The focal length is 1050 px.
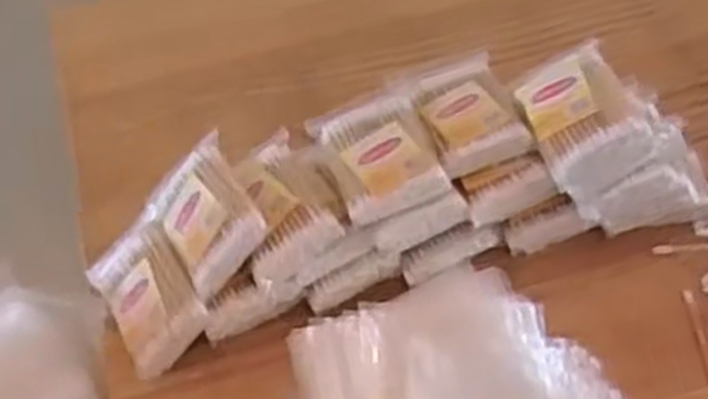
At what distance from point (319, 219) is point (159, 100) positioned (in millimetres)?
199

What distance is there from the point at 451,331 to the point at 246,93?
0.878ft

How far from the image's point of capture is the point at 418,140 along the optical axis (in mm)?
608

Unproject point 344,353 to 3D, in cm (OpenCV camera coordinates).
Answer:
(-0.5, 7.9, 54.8)

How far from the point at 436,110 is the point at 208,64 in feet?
0.691

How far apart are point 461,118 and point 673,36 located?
0.884ft

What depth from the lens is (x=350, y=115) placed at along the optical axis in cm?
62.9

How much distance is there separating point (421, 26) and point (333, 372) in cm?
34.5

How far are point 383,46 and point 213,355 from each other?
293 mm

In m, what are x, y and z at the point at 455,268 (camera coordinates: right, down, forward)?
(0.059, 0.040, 0.610)

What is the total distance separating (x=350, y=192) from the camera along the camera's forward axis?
587mm

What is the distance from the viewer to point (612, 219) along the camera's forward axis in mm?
612

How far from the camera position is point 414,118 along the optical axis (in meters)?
0.621

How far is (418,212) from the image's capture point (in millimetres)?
588

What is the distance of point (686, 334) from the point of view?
602mm

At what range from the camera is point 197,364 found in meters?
0.594

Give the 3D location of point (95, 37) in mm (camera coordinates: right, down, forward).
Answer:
(-190, -119, 775)

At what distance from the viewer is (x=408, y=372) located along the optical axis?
1.779 feet
